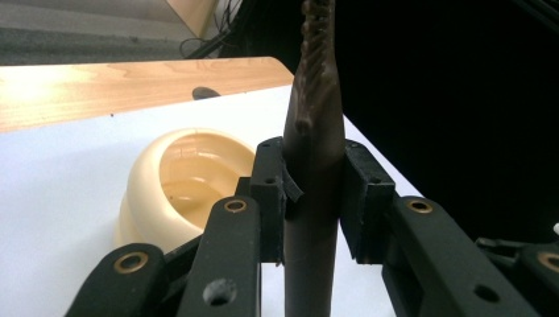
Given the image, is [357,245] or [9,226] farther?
[9,226]

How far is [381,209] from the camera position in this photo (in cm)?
7.9

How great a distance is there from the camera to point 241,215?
0.069m

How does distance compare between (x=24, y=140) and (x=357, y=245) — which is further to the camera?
(x=24, y=140)

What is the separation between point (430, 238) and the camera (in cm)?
6.2

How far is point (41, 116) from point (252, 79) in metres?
0.319

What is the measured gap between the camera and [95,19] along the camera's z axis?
4.548ft

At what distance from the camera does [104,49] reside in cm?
129.3

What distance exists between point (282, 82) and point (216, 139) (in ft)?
1.256

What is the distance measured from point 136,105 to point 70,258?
0.199 m

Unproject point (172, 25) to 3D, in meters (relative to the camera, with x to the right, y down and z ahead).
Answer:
(-0.640, -0.790, 1.692)

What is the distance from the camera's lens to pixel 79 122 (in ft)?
0.889

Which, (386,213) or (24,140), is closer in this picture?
(386,213)

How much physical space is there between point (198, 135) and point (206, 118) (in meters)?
0.163

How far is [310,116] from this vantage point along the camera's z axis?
3.38 inches

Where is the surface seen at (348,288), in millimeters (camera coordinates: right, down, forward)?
(75, 141, 309)

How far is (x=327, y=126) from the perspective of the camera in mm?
87

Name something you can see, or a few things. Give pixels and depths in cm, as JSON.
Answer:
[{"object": "handle", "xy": [315, 198], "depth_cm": 9.2}, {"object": "bowl", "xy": [178, 185], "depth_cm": 22.9}]
